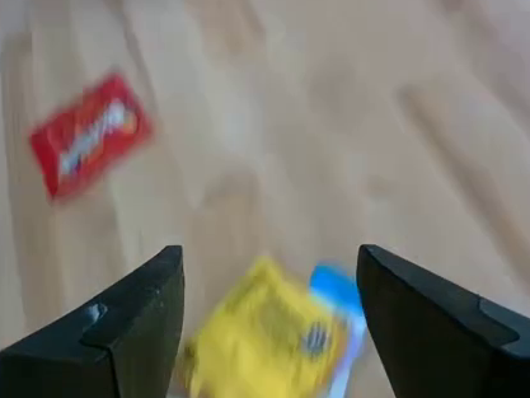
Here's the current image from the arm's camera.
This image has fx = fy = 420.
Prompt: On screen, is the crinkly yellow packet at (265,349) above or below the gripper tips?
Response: below

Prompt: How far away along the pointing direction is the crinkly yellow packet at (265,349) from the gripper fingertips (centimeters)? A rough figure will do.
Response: 4 cm

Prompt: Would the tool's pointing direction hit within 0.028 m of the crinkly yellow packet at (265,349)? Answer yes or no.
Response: no

